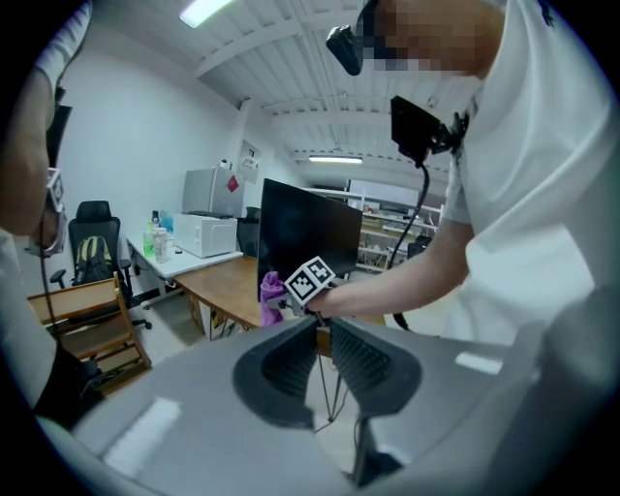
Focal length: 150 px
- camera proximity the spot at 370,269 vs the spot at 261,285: the spot at 261,285
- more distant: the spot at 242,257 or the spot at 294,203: the spot at 242,257
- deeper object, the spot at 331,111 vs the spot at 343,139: the spot at 343,139
